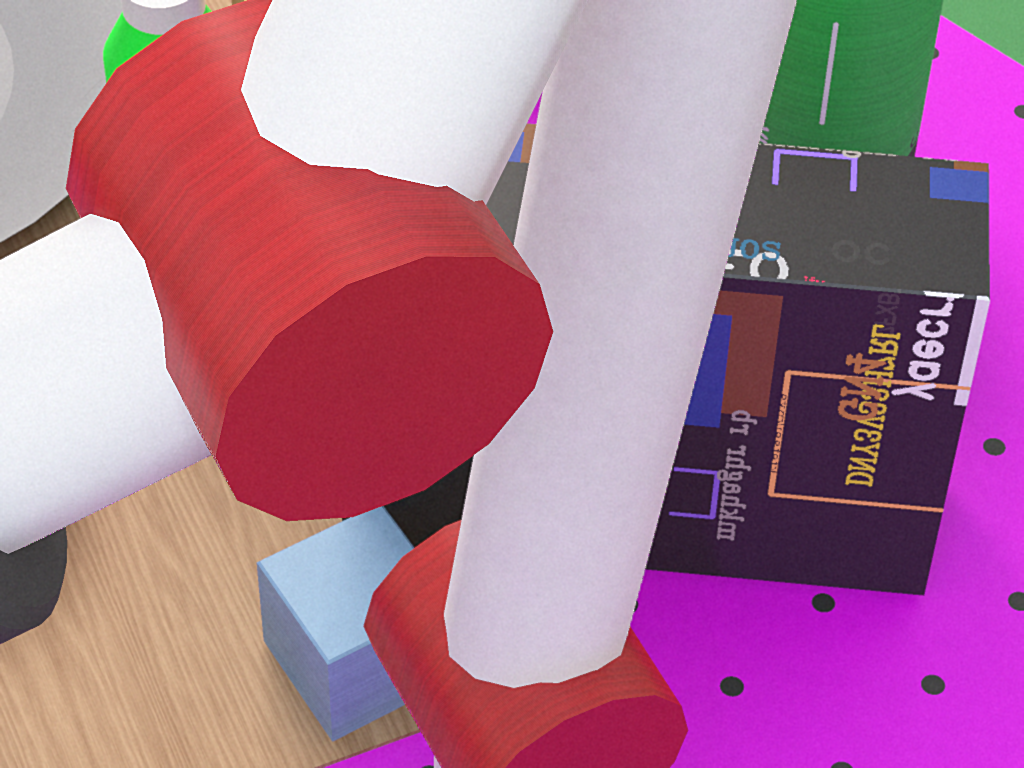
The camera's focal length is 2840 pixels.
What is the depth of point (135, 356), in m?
0.468
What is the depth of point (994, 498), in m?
1.018
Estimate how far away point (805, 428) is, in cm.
92.3
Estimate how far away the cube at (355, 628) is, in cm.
96.6
